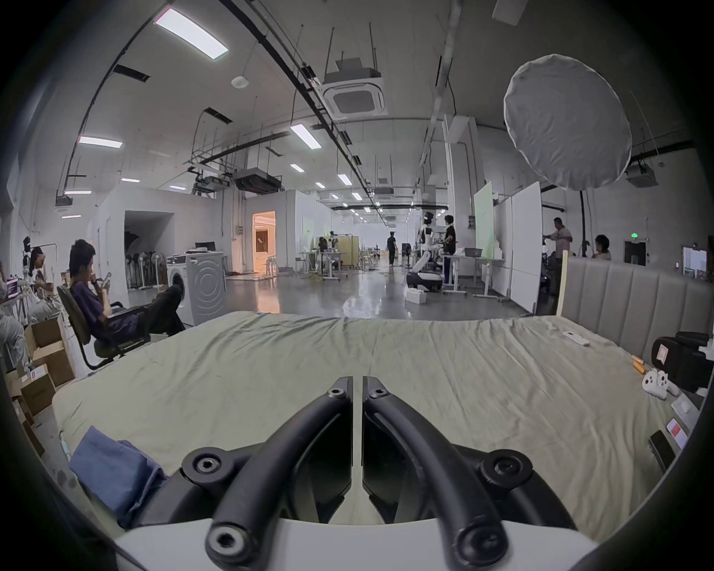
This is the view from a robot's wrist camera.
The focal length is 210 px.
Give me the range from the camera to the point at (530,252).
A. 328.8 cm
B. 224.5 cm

B. 224.5 cm

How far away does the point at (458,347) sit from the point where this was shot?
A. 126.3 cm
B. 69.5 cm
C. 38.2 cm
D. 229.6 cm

B. 69.5 cm

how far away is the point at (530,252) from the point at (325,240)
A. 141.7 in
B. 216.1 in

B. 216.1 in

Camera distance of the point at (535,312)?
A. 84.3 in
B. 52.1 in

A. 84.3 in

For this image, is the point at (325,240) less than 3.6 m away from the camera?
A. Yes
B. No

B. No

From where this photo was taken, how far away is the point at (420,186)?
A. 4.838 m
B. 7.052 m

B. 7.052 m

